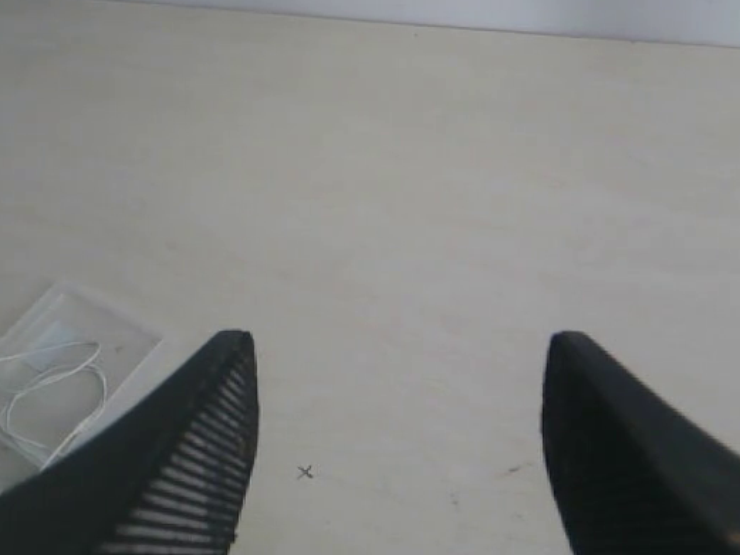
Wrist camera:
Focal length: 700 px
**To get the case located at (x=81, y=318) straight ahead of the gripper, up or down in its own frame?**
down

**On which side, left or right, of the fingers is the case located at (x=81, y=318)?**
left

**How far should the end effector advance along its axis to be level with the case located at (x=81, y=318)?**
327 millimetres

